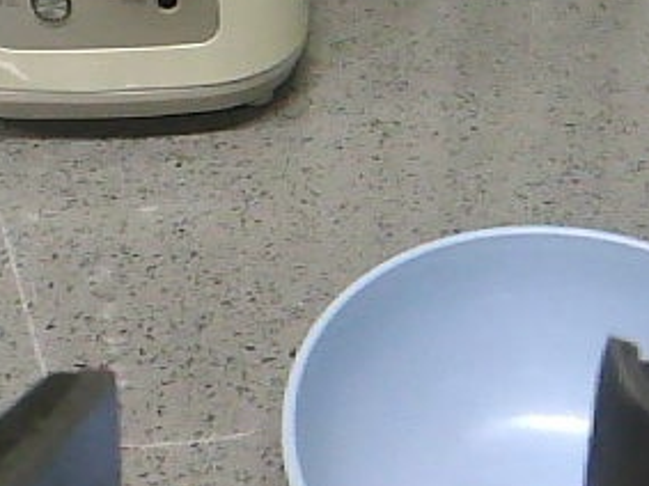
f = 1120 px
Checking: how far is the surface at [108, 21] from my camera right now? About 15.8 in.
The surface at [551, 388] and the surface at [232, 81]: how much farther off is the second one? About 4.1 in.
Which has more distance from the camera: the surface at [202, 411] or the surface at [413, 42]? The surface at [413, 42].
Find the depth of the surface at [572, 356]. About 12.6 in.
